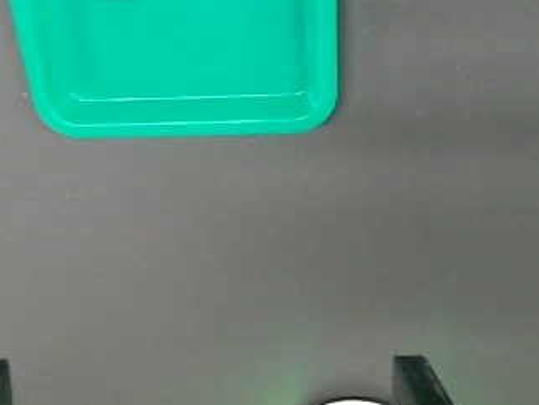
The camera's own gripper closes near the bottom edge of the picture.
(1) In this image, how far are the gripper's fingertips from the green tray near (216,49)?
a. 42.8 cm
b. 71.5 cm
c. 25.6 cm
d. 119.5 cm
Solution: a. 42.8 cm
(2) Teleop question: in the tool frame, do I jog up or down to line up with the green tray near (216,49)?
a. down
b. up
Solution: b. up
